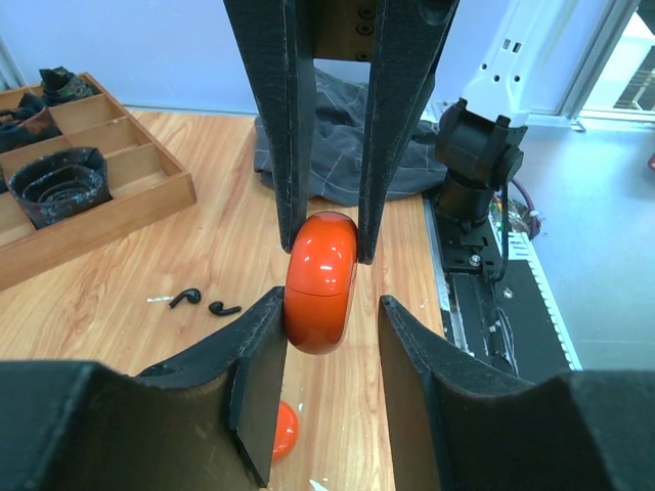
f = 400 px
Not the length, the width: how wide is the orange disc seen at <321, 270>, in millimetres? I'd estimate 20 millimetres.
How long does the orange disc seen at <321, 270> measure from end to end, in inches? I'd say 1.8 inches.
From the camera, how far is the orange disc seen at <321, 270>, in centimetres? Close to 11.9 centimetres.
